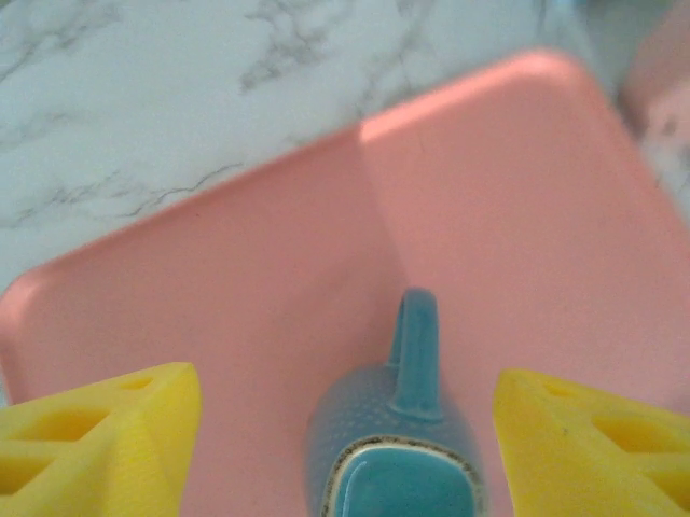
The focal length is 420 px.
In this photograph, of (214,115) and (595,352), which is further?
(214,115)

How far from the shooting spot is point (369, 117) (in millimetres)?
263

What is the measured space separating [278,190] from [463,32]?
0.522 ft

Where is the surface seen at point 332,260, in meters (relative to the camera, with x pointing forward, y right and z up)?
(0.247, -0.006, -0.002)

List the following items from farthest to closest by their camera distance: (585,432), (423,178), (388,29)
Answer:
(388,29) > (423,178) > (585,432)

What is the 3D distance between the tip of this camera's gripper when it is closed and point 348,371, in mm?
145

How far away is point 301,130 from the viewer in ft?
0.87

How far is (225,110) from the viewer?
0.27 meters

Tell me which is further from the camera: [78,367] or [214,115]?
[214,115]

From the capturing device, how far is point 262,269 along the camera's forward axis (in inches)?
9.76

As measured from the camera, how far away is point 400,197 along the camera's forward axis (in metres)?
0.25

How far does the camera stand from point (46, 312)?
0.25 m

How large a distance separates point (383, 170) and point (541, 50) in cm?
13.2

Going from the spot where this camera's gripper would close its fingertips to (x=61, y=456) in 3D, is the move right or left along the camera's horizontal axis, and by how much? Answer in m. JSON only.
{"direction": "left", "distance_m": 0.040}

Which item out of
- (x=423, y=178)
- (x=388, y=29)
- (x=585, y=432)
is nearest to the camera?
(x=585, y=432)

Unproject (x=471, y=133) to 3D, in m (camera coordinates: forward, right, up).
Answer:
(0.257, 0.078, 0.076)

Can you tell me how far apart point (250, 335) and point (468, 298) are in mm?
126

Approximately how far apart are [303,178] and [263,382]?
0.12 m

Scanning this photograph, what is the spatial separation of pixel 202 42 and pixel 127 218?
128 millimetres

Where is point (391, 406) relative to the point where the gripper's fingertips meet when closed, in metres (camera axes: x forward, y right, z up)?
(0.052, 0.016, -0.023)

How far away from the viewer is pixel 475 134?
0.26 metres

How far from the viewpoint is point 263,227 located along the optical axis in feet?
0.83

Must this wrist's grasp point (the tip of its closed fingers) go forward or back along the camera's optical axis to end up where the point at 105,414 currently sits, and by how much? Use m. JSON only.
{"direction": "back", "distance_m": 0.026}

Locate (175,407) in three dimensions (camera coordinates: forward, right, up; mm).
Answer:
(83, -33, -30)

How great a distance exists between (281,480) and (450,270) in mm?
149

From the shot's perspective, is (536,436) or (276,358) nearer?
(536,436)

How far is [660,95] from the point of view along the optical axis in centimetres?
21.7
